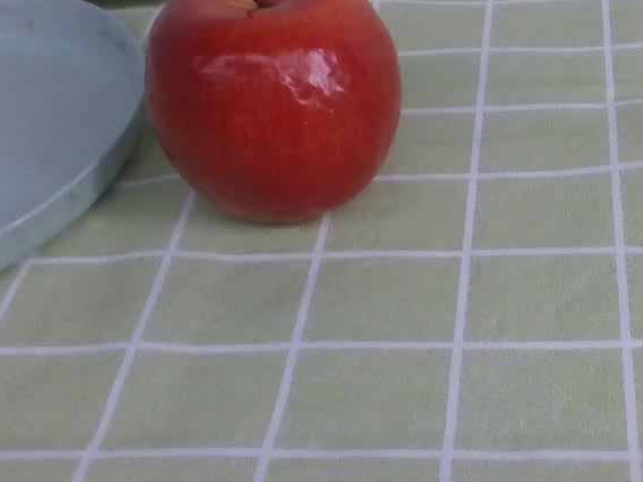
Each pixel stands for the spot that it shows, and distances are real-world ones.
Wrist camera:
| measured distance the spot at (x=498, y=369) to the spot at (x=480, y=149) | 10 cm. |
| the spot at (x=520, y=422) distance to camera | 27 cm. |
| lens-to-spot at (x=33, y=236) distance | 35 cm. |
| distance the spot at (x=616, y=282) to the spot at (x=154, y=155) | 18 cm. |
| measured depth of the spot at (x=154, y=155) | 39 cm. |
